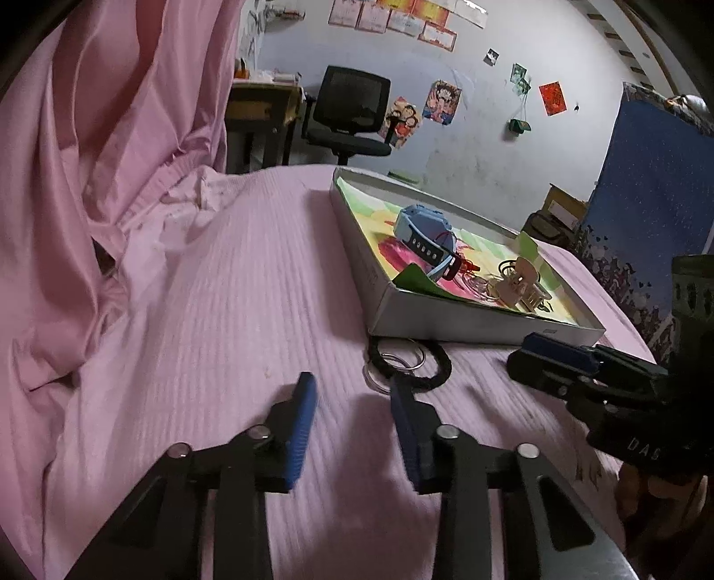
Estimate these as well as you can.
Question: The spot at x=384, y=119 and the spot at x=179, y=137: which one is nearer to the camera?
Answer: spot at x=179, y=137

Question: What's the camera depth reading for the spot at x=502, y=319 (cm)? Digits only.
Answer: 16.0

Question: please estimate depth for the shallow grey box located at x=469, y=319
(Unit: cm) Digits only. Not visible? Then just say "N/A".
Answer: 15.4

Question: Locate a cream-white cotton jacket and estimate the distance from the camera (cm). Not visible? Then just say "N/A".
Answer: N/A

